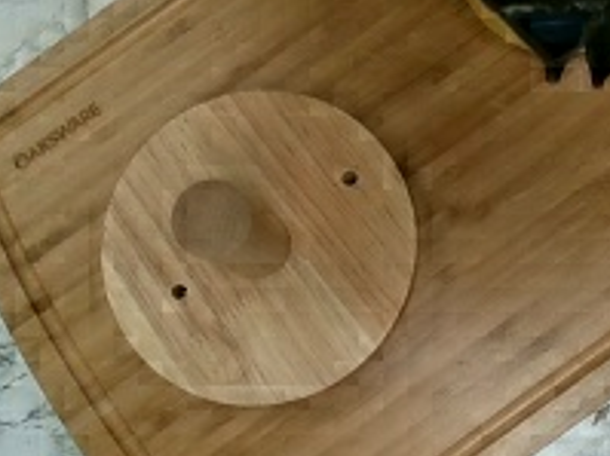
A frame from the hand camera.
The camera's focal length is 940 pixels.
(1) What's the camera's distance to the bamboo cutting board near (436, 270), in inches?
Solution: 16.9 in.
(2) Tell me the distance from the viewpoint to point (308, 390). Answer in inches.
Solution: 16.0 in.
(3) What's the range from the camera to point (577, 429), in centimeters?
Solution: 42.5 cm.
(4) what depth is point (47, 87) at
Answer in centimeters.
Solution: 48.5 cm.
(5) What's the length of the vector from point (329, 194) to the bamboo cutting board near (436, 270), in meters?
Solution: 0.061 m.
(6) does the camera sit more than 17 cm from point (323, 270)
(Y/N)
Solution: Y.
